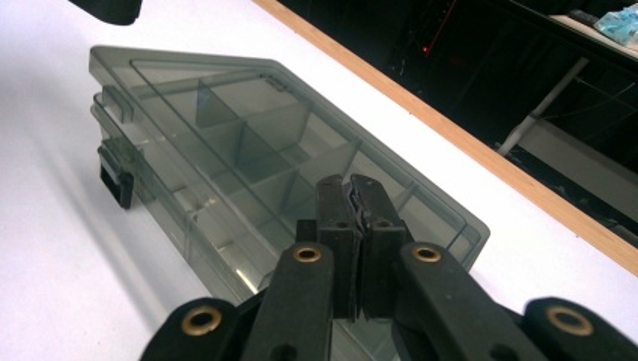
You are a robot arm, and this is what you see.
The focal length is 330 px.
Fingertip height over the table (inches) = 3.4
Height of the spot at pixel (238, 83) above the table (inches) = 1.5
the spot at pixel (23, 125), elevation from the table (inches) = 0.0
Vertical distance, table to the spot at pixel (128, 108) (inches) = 1.9
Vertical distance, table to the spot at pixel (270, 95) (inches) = 1.2
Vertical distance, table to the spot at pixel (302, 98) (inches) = 1.6
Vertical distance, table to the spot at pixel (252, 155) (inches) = 1.0
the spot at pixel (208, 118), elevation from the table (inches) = 0.9
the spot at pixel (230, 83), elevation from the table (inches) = 1.5
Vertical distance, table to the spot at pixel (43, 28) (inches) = 0.0
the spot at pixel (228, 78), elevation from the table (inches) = 1.6
